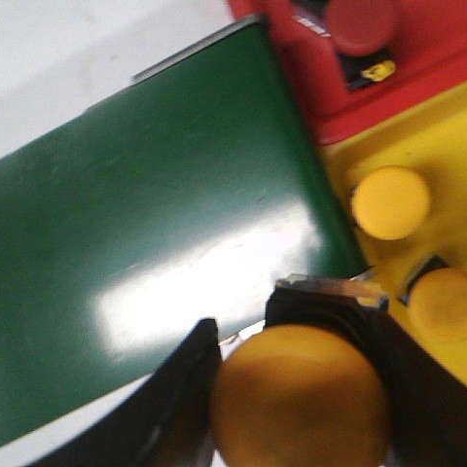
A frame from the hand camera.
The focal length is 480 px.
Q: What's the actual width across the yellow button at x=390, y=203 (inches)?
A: 1.5
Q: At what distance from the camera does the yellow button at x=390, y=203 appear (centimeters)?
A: 24.3
